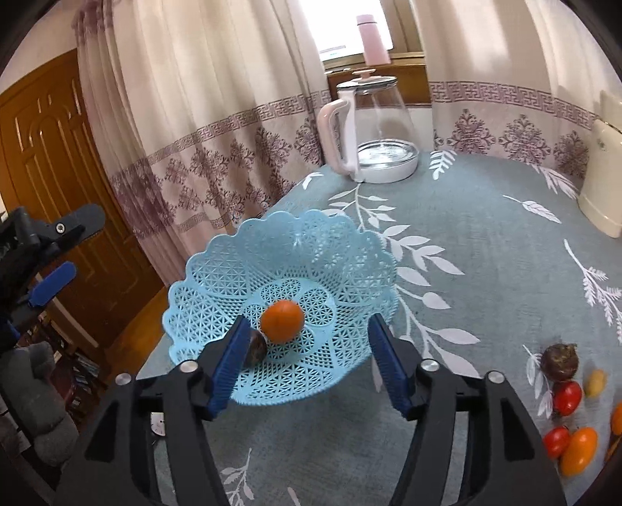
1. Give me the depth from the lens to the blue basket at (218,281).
Its depth is about 259 millimeters.
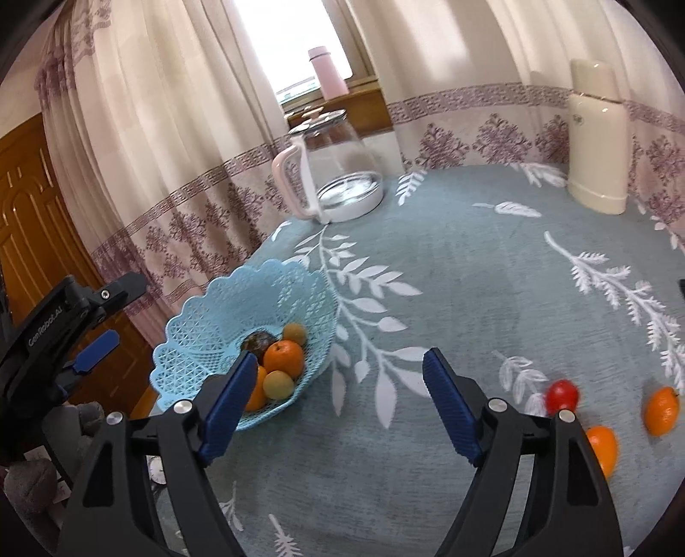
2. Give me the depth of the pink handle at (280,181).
Its depth is about 398 millimeters.
